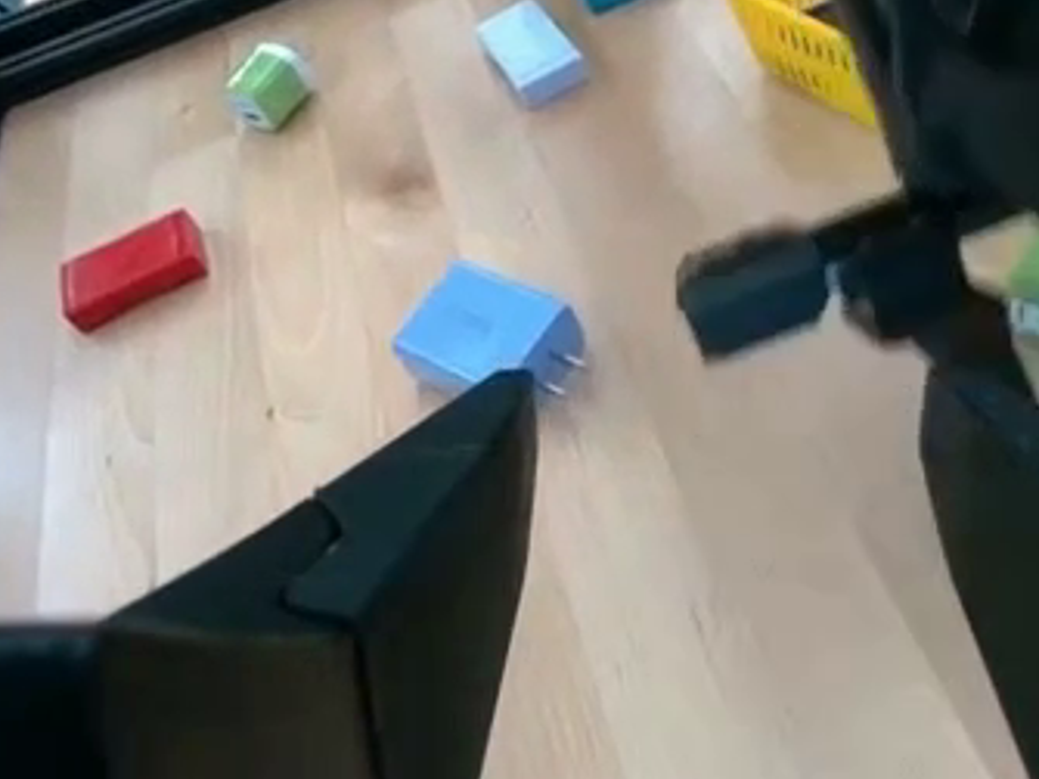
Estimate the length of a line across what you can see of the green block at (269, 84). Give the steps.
Actual span: about 4.2 cm
Edge pixels: (239, 115), (298, 56)
Apparent span = sqrt((298 - 239)^2 + (115 - 56)^2) = 83 px
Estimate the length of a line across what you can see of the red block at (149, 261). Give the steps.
Actual span: about 6.5 cm
Edge pixels: (63, 303), (199, 237)
Apparent span = sqrt((199 - 63)^2 + (303 - 237)^2) = 151 px
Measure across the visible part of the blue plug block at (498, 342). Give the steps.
Actual span: about 6.3 cm
Edge pixels: (415, 310), (565, 369)
Apparent span = sqrt((565 - 415)^2 + (369 - 310)^2) = 161 px
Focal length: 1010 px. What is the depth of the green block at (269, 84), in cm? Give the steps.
Depth = focal length * actual span / apparent span = 1010 * 4.2 / 83 = 51.1 cm
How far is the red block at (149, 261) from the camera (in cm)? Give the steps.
Depth = focal length * actual span / apparent span = 1010 * 6.5 / 151 = 43.5 cm
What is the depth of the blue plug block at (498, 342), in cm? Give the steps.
Depth = focal length * actual span / apparent span = 1010 * 6.3 / 161 = 39.5 cm
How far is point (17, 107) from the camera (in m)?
0.59
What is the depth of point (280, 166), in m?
0.50
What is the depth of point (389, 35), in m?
0.56
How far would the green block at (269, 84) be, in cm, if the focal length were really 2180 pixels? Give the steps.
Depth = focal length * actual span / apparent span = 2180 * 4.2 / 83 = 110.3 cm
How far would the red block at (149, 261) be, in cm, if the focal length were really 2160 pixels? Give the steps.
Depth = focal length * actual span / apparent span = 2160 * 6.5 / 151 = 93.0 cm
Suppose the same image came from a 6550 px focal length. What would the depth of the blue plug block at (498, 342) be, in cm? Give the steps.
Depth = focal length * actual span / apparent span = 6550 * 6.3 / 161 = 256.3 cm
